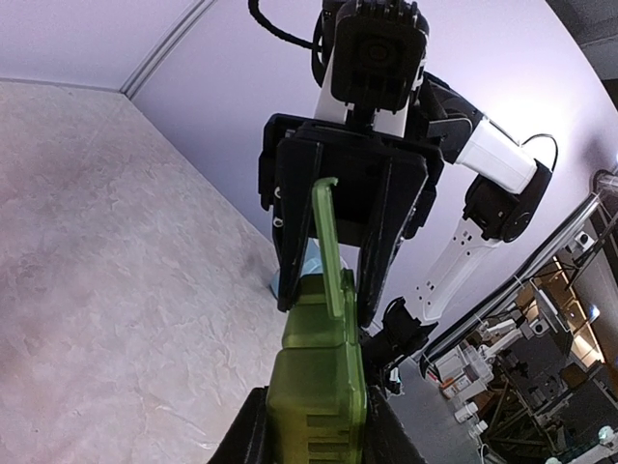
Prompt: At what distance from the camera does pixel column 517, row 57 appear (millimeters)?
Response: The camera is 635 mm from pixel column 517, row 57.

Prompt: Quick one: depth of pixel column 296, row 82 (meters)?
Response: It's 0.692 m away.

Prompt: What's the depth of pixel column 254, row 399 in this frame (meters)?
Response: I'd estimate 0.079 m.

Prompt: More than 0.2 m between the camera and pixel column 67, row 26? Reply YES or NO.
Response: YES

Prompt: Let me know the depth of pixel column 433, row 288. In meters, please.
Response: Maybe 0.540 m.

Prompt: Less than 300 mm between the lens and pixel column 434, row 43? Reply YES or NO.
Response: NO

